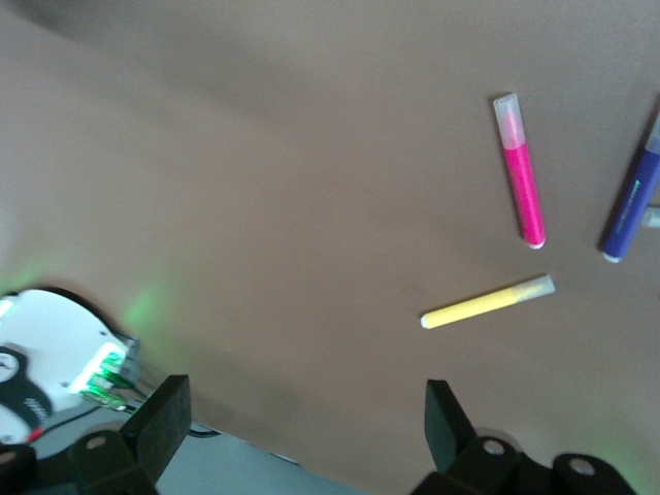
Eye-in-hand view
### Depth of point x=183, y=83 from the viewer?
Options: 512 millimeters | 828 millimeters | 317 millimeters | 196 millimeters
317 millimeters

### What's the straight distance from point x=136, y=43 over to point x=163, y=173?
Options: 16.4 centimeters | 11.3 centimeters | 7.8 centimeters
11.3 centimeters

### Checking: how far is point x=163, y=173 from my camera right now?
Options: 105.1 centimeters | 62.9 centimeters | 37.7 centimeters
37.7 centimeters

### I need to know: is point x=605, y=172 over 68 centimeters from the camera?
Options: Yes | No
No

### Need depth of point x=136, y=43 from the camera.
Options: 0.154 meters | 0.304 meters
0.304 meters

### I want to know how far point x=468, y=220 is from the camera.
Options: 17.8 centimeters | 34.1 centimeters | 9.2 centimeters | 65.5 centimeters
34.1 centimeters

